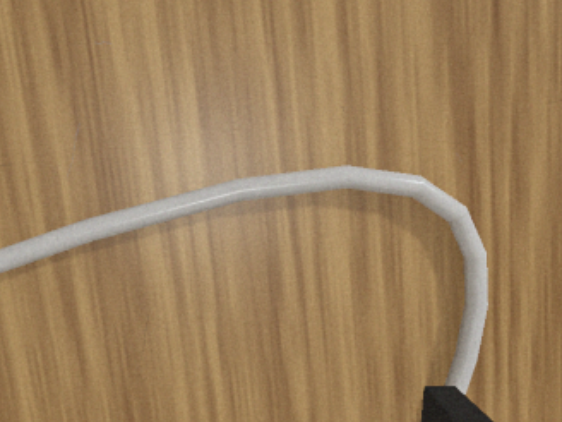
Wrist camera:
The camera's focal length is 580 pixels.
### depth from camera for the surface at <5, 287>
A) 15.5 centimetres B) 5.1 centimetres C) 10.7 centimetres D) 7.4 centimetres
A) 15.5 centimetres

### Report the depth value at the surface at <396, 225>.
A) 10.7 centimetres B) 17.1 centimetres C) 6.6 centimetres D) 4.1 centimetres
B) 17.1 centimetres

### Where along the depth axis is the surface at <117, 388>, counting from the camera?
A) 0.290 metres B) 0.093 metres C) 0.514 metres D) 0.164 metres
D) 0.164 metres

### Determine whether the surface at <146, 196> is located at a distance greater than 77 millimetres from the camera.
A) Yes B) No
A) Yes

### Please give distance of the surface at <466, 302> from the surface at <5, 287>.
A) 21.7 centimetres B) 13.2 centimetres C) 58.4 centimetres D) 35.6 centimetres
B) 13.2 centimetres

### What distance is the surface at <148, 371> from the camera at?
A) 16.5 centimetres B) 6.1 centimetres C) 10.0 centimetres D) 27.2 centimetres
A) 16.5 centimetres

